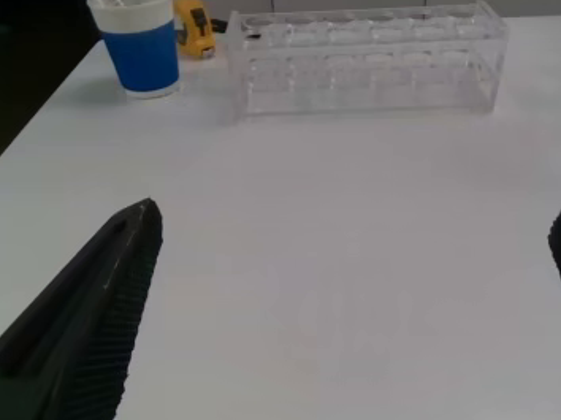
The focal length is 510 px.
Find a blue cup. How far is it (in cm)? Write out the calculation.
Pixel: (135, 26)
Edge pixels: (108, 51), (175, 33)
Size in the image = sqrt((175 - 108)**2 + (51 - 33)**2) = 69 px
Physical size ~ 6.6 cm
Distance from the camera = focal length * physical size / size in the image = 510 * 6.6 / 69 = 48.8 cm
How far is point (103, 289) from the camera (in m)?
0.09
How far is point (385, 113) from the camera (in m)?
0.47
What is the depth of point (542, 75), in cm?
51.4
